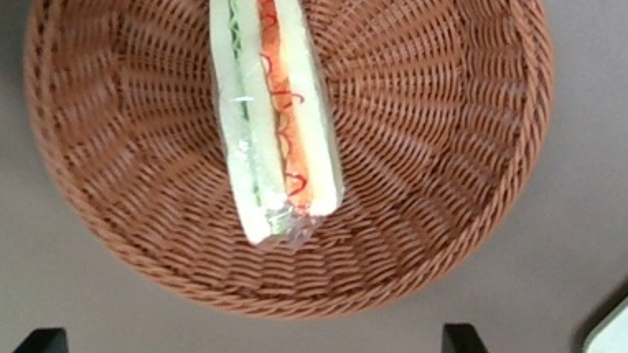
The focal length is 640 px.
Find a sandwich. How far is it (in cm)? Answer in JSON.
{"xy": [271, 104], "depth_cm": 32.2}
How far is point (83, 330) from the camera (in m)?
0.480
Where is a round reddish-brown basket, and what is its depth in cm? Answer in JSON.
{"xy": [450, 50], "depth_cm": 39.2}
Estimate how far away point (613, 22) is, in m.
0.403
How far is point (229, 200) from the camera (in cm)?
42.6
